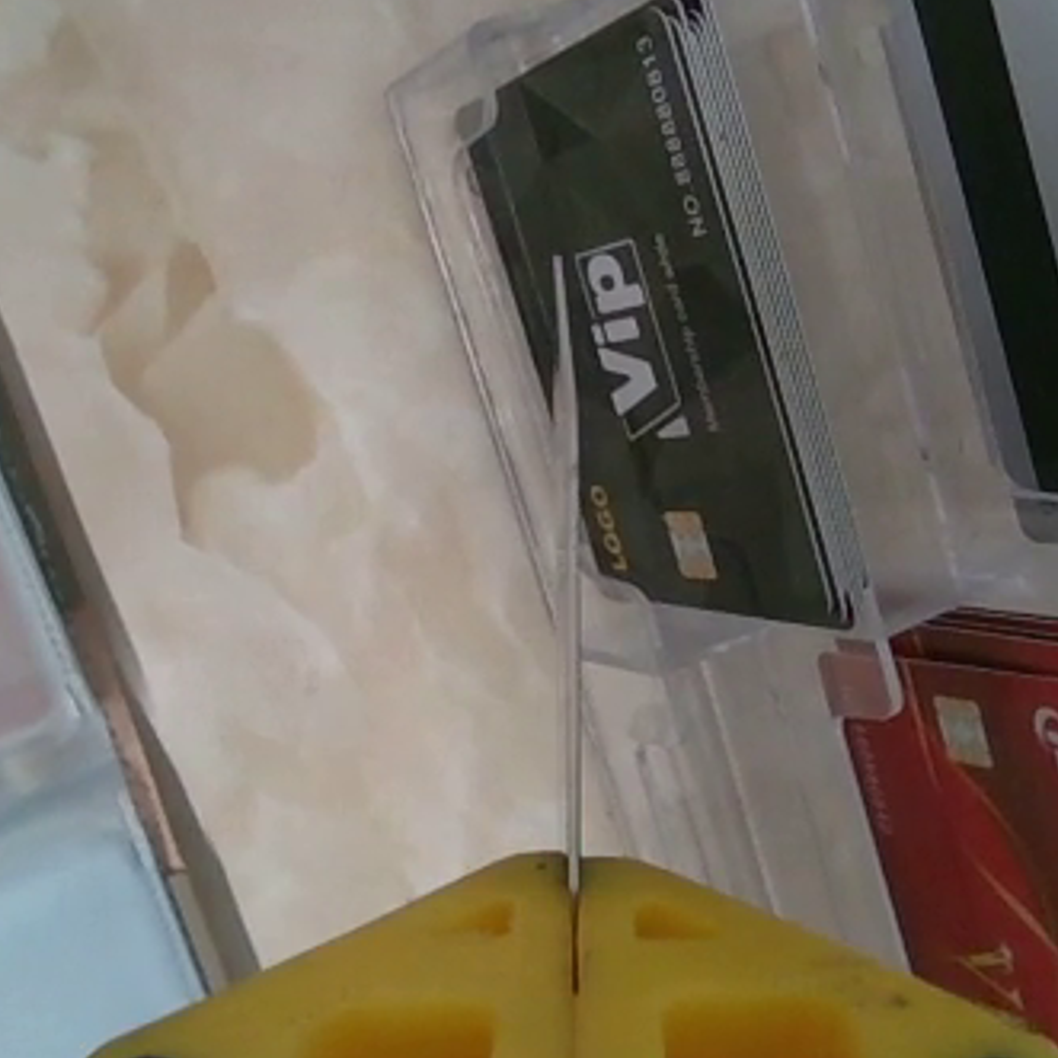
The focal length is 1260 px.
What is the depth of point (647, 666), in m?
0.22
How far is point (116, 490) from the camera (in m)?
0.19
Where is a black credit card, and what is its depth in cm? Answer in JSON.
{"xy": [612, 161], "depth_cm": 17.8}
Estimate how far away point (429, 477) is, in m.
0.21
